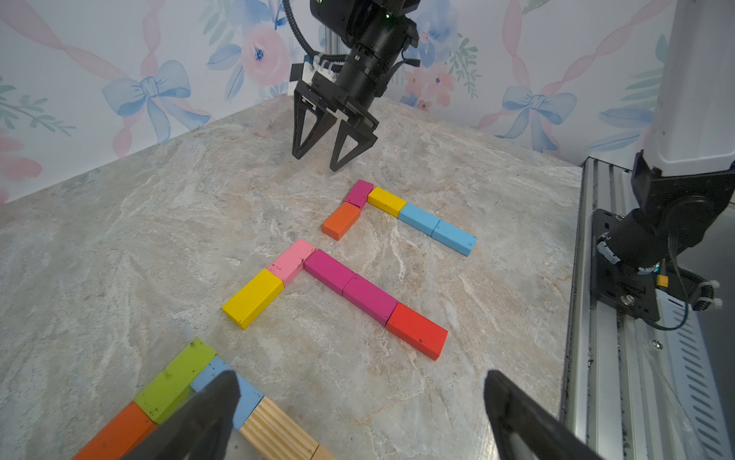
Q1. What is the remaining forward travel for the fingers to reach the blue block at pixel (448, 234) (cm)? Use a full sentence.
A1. In the pointing direction, the distance still to close between the jaws and the blue block at pixel (448, 234) is 26.9cm.

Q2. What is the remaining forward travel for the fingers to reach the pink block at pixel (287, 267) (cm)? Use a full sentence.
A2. In the pointing direction, the distance still to close between the jaws and the pink block at pixel (287, 267) is 19.9cm.

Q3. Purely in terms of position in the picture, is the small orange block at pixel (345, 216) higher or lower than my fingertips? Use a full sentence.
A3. In the picture, the small orange block at pixel (345, 216) appears higher than the fingertips.

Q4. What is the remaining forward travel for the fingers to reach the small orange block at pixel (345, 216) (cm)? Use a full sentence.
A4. In the pointing direction, the distance still to close between the jaws and the small orange block at pixel (345, 216) is 28.6cm.

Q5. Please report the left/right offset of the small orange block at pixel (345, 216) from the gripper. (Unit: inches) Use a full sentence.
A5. With respect to the gripper tips, the lateral displacement of the small orange block at pixel (345, 216) is 0.9in left.

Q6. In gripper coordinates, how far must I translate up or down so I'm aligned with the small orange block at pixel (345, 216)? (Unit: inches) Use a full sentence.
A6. In the gripper's frame, the vertical correction needed to align with the small orange block at pixel (345, 216) is 2.5in down.

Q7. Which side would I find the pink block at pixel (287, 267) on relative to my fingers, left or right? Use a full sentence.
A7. The side of the gripper that the pink block at pixel (287, 267) is on is the left.

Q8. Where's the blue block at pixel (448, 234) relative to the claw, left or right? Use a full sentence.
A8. The blue block at pixel (448, 234) is positioned to the gripper's right.

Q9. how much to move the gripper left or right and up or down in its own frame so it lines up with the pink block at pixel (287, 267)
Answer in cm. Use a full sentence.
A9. The alignment correction needed for the pink block at pixel (287, 267) in the gripper's own frame is 9.1cm left and 8.7cm down.

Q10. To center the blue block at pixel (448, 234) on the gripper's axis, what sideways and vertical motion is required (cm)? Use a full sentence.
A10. The alignment correction needed for the blue block at pixel (448, 234) in the tool frame is 12.4cm right and 8.1cm down.

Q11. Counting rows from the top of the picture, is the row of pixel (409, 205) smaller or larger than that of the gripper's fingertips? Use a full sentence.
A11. The row number is smaller for pixel (409, 205).

